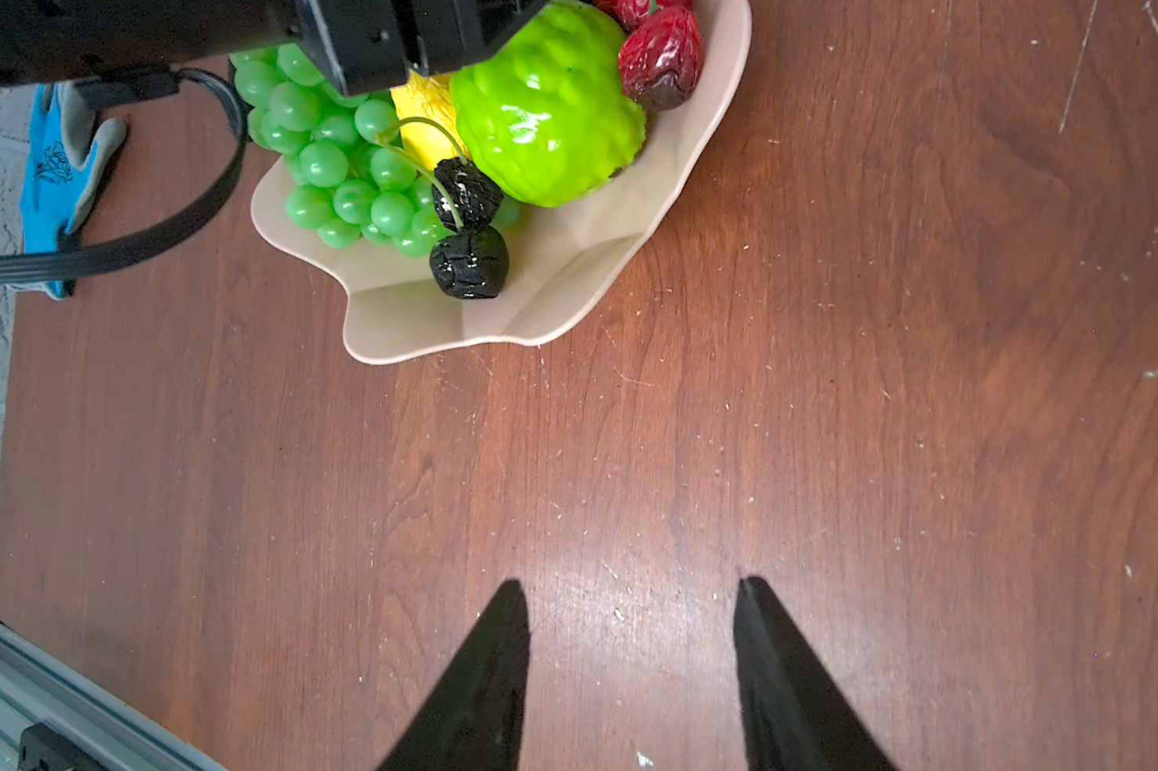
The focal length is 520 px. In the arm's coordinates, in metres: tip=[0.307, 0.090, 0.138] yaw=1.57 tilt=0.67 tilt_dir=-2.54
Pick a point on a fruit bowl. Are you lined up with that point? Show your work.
Fruit bowl: at (576, 245)
Spot straight below the gripper: (760, 463)
Offset right in the picture ≈ -0.072 m
Offset up in the picture ≈ 0.087 m
Picture right, in the arm's axes = (cos(yaw), sin(yaw)) = (cos(1.57), sin(1.57)) = (0.001, 1.000)
Picture up, in the arm's axes = (-sin(yaw), cos(yaw)) = (-1.000, 0.001)
Move = offset right * picture right + offset up * picture up = -0.072 * (0.001, 1.000) + 0.087 * (-1.000, 0.001) = (-0.087, -0.072) m
New position = tip + move = (0.307, 0.090) + (-0.087, -0.072) = (0.220, 0.018) m
Length of the move = sqrt((-0.087)^2 + (-0.072)^2) = 0.113 m
Lined up (within 0.02 m)? 0.113 >= 0.02, so no
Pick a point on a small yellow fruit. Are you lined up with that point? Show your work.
Small yellow fruit: at (420, 99)
Spot straight below the gripper: (760, 463)
Offset right in the picture ≈ -0.128 m
Offset up in the picture ≈ 0.145 m
Picture right, in the arm's axes = (cos(yaw), sin(yaw)) = (cos(1.57), sin(1.57)) = (0.001, 1.000)
Picture up, in the arm's axes = (-sin(yaw), cos(yaw)) = (-1.000, 0.001)
Move = offset right * picture right + offset up * picture up = -0.128 * (0.001, 1.000) + 0.145 * (-1.000, 0.001) = (-0.145, -0.128) m
New position = tip + move = (0.307, 0.090) + (-0.145, -0.128) = (0.162, -0.038) m
Length of the move = sqrt((-0.145)^2 + (-0.128)^2) = 0.193 m
Lined up (within 0.02 m)? 0.193 >= 0.02, so no
